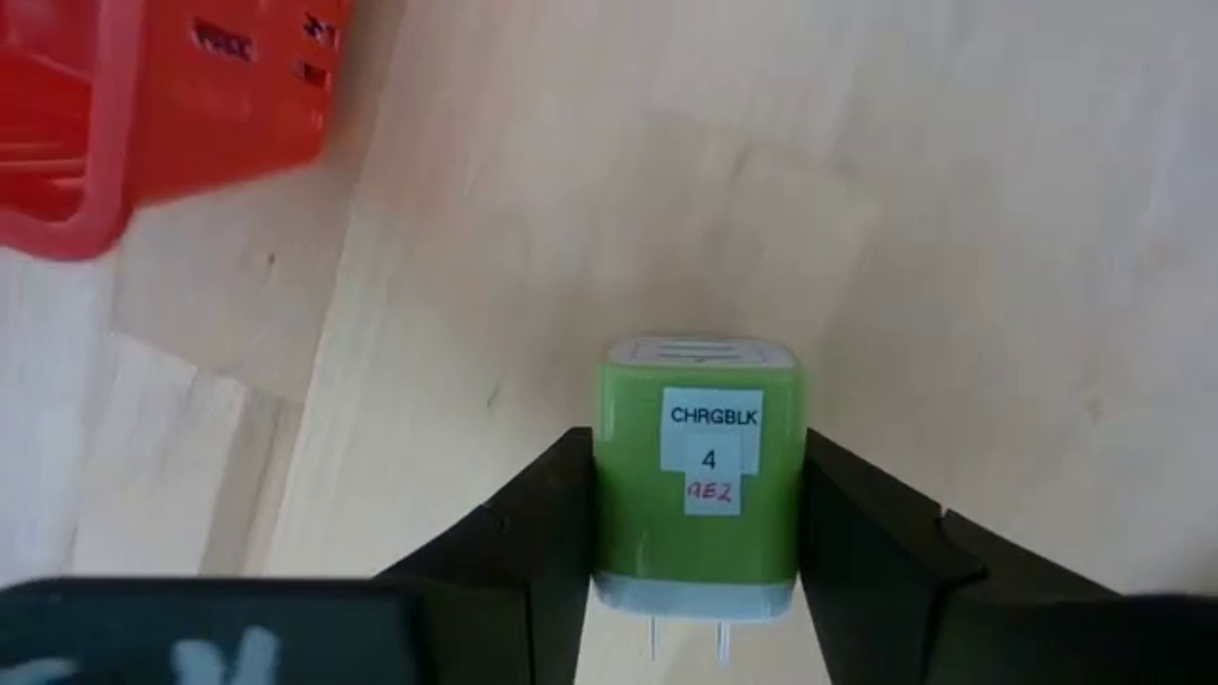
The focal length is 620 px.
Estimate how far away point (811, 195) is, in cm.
11.1
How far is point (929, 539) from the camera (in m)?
0.065
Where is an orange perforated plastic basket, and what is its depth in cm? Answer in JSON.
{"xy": [166, 94], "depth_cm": 7.1}
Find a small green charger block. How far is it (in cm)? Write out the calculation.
Position in the image: (699, 427)
Edge pixels: (599, 472), (800, 484)
Size in the image = sqrt((800 - 599)^2 + (484 - 472)^2) = 201 px
True size ≈ 2.9 cm
Distance = focal length * true size / size in the image = 620 * 2.9 / 201 = 8.9 cm
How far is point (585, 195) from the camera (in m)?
0.116
